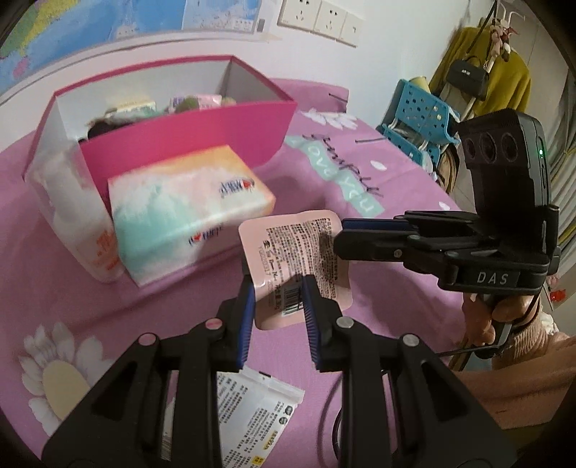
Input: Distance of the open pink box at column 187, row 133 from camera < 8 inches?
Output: yes
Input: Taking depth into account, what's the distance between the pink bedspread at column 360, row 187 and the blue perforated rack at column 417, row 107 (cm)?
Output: Best guess: 63 centimeters.
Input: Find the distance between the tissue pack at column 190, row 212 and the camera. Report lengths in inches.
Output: 6 inches from the camera.
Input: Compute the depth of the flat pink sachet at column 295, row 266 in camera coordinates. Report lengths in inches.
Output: The depth is 5 inches.
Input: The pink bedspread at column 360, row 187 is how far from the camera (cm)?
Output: Close to 30 centimeters.
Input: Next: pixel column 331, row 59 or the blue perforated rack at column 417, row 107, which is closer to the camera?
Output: The closer one is pixel column 331, row 59.
